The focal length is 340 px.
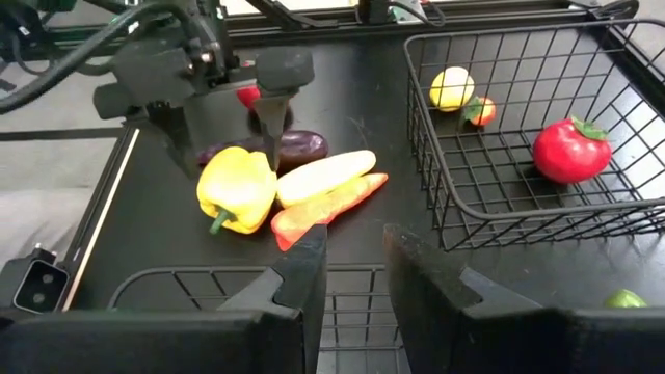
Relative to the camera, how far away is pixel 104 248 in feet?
1.182

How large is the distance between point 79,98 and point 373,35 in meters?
1.814

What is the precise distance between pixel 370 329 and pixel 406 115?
280 millimetres

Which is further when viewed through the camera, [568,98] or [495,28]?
[495,28]

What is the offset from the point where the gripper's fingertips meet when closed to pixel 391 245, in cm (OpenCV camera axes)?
(0.7, -0.1, -1.2)

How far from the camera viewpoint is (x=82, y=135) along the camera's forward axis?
1.562 m

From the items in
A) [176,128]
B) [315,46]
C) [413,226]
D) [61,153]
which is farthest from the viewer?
[61,153]

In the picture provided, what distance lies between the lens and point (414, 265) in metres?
0.078

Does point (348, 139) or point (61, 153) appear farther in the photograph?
point (61, 153)

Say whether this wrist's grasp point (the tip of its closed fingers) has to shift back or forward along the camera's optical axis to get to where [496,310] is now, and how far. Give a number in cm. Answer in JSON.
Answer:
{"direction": "back", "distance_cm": 5.2}

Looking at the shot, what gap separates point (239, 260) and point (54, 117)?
186.7cm

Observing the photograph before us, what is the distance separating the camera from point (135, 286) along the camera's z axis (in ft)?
1.098

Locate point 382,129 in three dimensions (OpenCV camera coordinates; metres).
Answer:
(0.068, -0.072, 0.446)

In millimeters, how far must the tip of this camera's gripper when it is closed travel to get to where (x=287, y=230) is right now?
222

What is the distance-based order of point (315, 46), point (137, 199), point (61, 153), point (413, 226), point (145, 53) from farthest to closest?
point (61, 153) → point (315, 46) → point (137, 199) → point (413, 226) → point (145, 53)

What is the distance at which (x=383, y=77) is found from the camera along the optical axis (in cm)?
50.9

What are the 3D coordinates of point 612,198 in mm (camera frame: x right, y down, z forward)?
(309, 16, 367)

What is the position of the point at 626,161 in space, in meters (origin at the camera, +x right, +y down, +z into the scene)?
(0.350, -0.027, 0.397)

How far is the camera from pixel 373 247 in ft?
1.143

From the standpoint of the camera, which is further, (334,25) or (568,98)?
(334,25)

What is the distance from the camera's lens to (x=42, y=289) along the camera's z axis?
0.300m

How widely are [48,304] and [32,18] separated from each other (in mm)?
527

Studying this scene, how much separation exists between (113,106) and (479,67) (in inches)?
19.09

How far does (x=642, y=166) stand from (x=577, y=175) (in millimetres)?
127

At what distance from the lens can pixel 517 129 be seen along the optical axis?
0.432 metres

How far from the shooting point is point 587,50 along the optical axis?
0.530 m

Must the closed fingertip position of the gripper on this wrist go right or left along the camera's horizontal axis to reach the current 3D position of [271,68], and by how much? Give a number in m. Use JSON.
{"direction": "left", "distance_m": 0.055}
